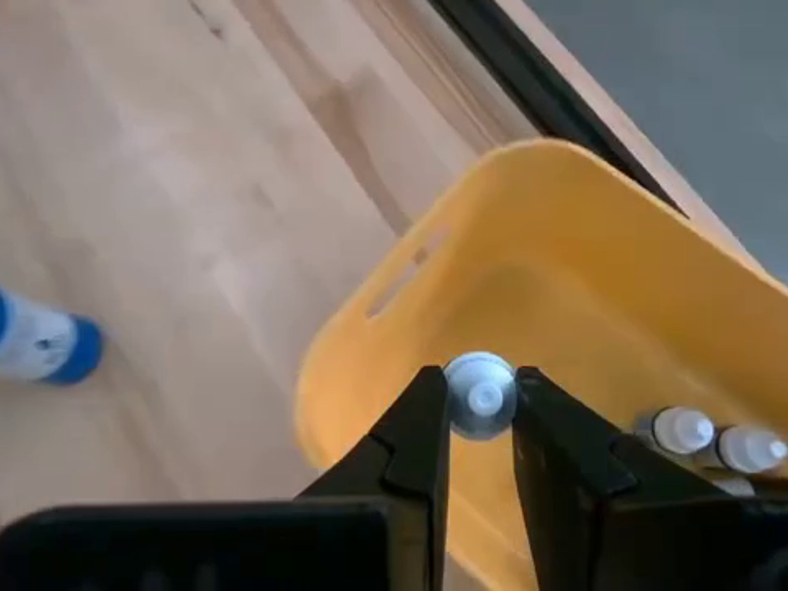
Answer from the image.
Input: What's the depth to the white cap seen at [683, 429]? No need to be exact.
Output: 0.20 metres
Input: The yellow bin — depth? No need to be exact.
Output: 0.25 metres
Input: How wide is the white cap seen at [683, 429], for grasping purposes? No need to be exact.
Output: 0.02 metres
